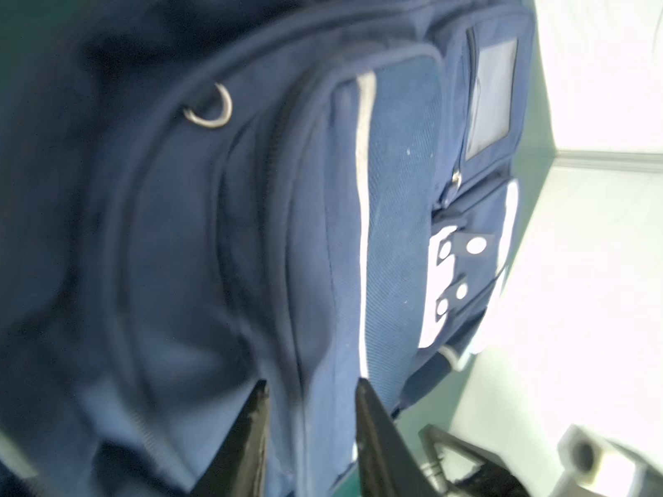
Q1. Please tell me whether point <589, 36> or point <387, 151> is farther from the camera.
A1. point <589, 36>

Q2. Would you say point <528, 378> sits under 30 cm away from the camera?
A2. nope

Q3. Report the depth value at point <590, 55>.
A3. 47.6 cm

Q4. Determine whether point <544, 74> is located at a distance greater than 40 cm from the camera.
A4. yep

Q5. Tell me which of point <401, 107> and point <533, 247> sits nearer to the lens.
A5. point <401, 107>

